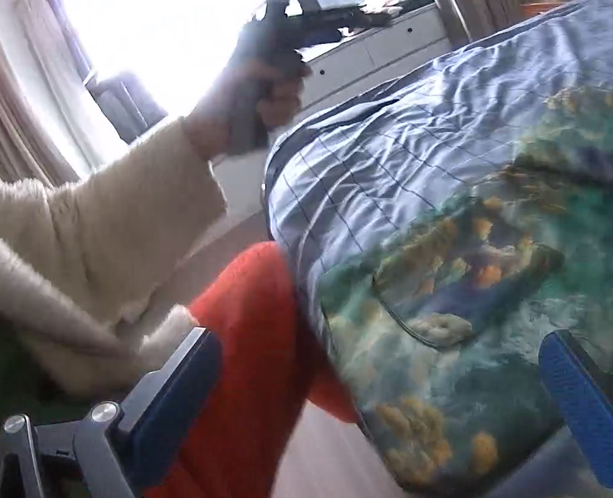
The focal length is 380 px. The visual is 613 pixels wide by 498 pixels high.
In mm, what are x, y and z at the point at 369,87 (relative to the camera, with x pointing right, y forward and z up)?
(337, 1989, 924)

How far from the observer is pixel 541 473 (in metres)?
0.157

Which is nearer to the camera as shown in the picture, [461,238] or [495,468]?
[495,468]

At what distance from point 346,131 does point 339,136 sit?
0.022m

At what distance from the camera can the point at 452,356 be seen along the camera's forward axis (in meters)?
0.258

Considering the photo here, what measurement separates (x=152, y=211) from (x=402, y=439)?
12.52 inches

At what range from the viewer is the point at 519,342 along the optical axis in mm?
236

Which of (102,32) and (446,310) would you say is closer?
(446,310)

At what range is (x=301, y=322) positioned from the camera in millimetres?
482

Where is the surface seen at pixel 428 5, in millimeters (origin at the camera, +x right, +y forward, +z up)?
(686, 1853, 1488)

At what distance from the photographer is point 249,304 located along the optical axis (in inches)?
18.47

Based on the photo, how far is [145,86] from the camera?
2.516 meters

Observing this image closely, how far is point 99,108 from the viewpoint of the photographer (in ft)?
7.947

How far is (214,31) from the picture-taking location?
2.484 metres

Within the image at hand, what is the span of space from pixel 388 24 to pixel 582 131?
0.246 meters

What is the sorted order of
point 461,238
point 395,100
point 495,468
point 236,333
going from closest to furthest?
point 495,468 → point 461,238 → point 236,333 → point 395,100

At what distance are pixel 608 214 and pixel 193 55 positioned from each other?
2931 millimetres

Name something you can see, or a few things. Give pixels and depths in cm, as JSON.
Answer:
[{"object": "green cloud-print padded garment", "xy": [587, 292], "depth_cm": 22.3}]
